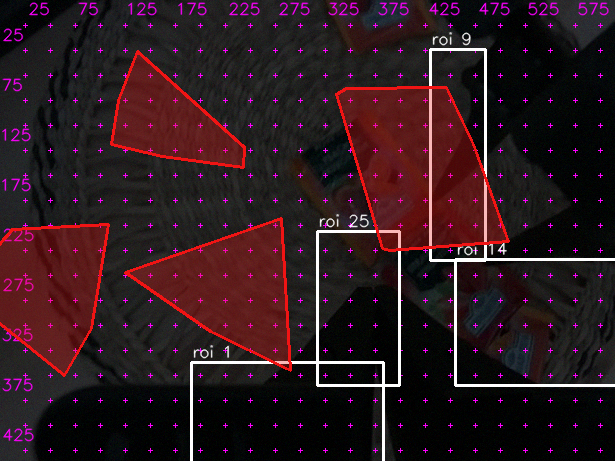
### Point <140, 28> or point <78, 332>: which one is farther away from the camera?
point <140, 28>

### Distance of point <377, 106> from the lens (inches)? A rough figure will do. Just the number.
10

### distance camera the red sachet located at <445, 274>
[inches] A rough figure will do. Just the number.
9

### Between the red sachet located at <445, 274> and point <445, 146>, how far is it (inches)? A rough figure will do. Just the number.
3

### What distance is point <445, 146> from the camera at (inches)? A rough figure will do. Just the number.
10

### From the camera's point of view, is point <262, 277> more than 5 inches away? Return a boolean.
True

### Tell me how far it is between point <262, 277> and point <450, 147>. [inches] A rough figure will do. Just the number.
6

